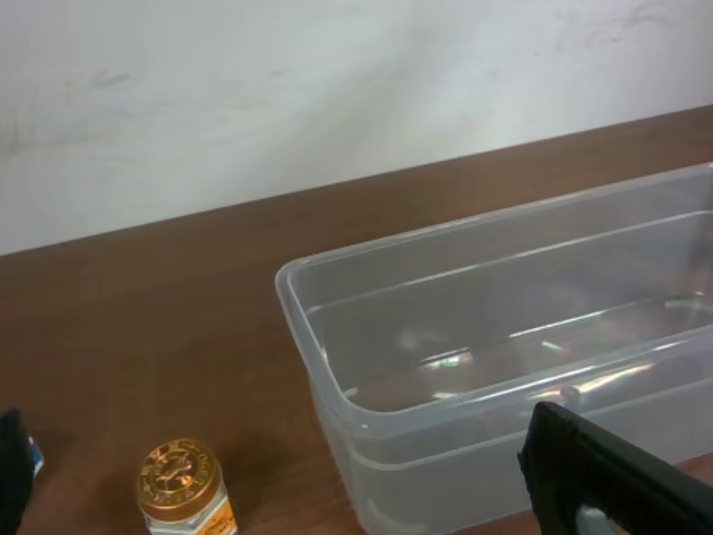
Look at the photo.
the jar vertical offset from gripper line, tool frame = Down 5.1 inches
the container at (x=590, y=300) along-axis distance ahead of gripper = 9.3 inches
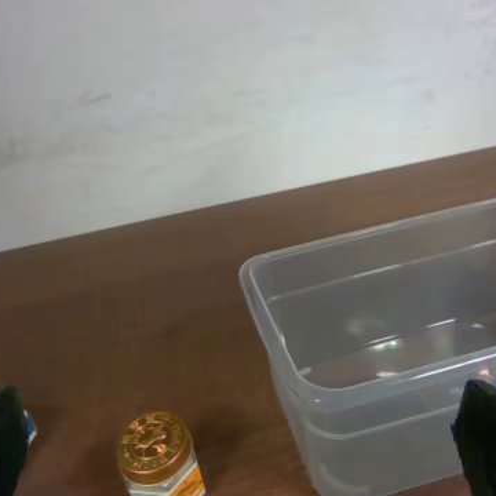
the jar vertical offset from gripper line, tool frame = Down 4.9 inches
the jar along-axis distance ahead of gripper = 3.6 inches
